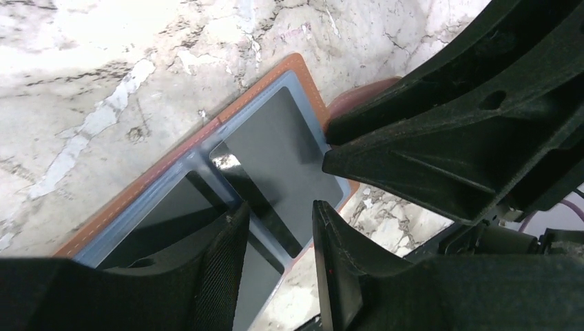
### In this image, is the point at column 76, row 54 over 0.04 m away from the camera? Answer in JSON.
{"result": true}

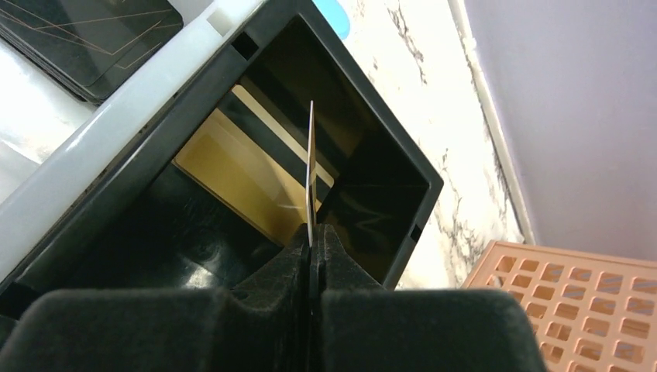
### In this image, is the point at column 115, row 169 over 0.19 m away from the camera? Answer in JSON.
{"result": false}

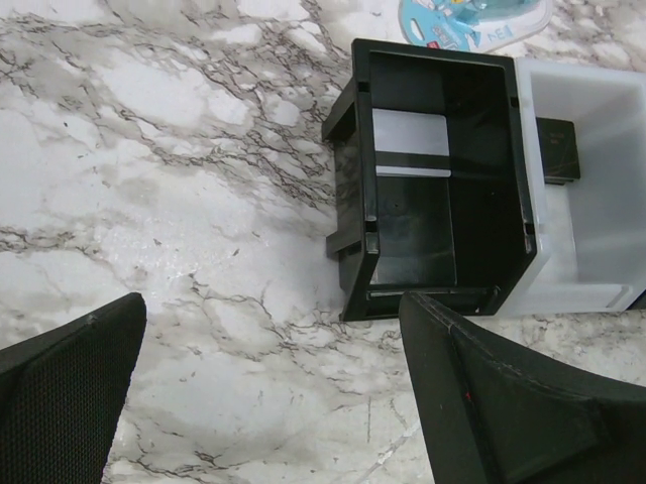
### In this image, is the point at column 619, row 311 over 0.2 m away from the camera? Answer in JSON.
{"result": true}

